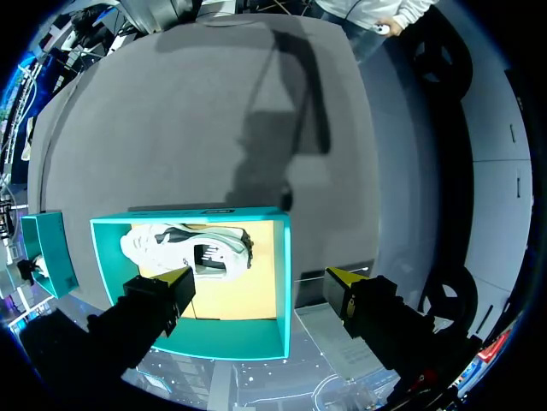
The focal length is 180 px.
Operator: Does the white shoe at (184, 244) or the spot at (136, 134) sit farther from the camera?
Robot: The farther one is the spot at (136, 134).
Operator: How far does the spot at (156, 199) lie from the point of view of this shot? Answer in centimeters. Round it.
Robot: The spot at (156, 199) sits about 36 cm away.
Operator: Find the distance between the spot at (200, 140) and the white shoe at (184, 244). Answer in centimeters. Round it.
Robot: Roughly 22 cm.
Operator: How far away does the spot at (201, 141) sit from the point where this was shot? Answer in centimeters. Round it.
Robot: Depth: 36 cm.
Operator: Compute the depth of the spot at (200, 140) in camera coordinates. Answer in centimeters. Round it.
Robot: Its depth is about 36 cm.
